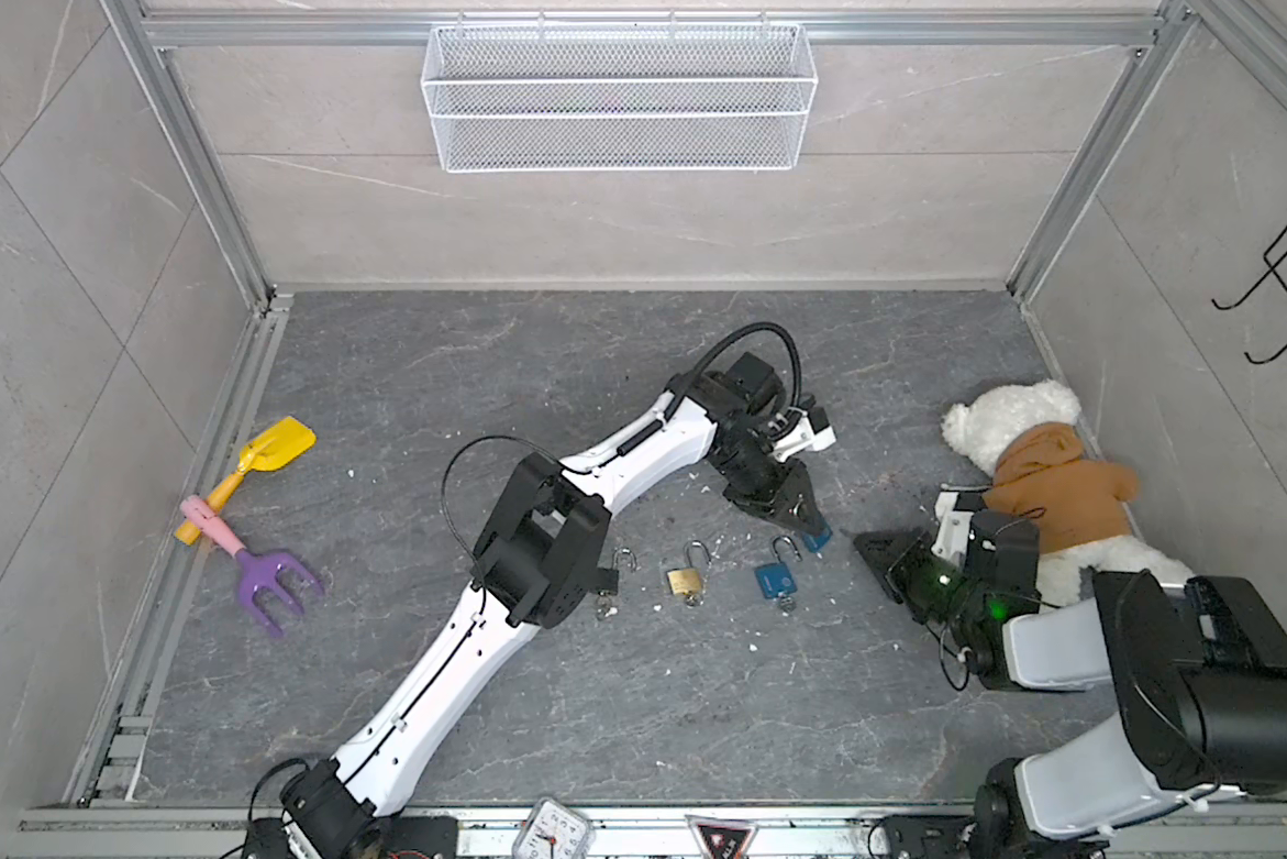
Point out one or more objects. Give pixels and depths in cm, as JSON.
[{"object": "red triangle warning sign", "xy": [724, 845], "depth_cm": 75.3}, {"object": "white wire mesh basket", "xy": [484, 110], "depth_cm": 95.5}, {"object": "yellow toy shovel", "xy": [290, 440], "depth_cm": 106.0}, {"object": "small white clock", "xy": [551, 843], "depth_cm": 74.5}]
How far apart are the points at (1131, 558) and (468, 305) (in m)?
0.908
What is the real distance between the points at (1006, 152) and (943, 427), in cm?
38.8
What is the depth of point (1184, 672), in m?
0.476
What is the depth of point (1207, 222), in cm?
91.1
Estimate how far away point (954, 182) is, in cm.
112.9
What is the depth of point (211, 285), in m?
1.145
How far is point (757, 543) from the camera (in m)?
0.954
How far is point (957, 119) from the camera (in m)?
1.046
